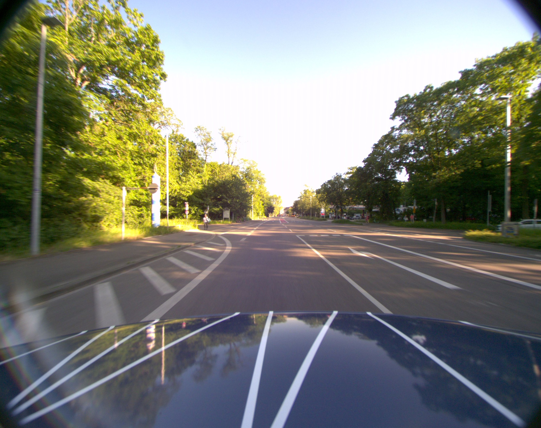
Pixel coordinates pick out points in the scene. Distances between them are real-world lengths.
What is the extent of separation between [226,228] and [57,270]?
16.9m

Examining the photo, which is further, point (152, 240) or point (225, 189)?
point (225, 189)

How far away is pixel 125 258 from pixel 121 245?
333 cm

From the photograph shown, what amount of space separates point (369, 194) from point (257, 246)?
3499 cm

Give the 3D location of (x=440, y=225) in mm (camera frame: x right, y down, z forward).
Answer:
(22960, 1285, 25788)

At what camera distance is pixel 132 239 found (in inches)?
430

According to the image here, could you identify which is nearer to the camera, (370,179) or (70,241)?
(70,241)

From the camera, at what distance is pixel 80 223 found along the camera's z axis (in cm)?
1105

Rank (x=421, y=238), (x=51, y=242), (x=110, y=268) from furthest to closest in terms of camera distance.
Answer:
1. (x=421, y=238)
2. (x=51, y=242)
3. (x=110, y=268)

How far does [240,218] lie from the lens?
46.2 m

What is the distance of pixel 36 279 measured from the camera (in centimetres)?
498

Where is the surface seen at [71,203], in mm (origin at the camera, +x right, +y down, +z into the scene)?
(-12248, -759, 11633)

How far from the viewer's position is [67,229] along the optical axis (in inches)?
359

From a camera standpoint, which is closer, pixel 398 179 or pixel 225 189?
pixel 225 189

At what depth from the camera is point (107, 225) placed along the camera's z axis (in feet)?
40.3

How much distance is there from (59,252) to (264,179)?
6762cm

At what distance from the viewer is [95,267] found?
20.0ft

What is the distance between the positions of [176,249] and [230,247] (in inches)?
103

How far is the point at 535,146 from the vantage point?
8.80 metres

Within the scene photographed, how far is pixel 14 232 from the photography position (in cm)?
751

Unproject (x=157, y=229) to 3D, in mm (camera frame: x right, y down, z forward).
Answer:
(-8455, 986, 14019)

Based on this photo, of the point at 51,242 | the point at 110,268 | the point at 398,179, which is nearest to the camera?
the point at 110,268

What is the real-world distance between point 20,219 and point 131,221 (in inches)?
269
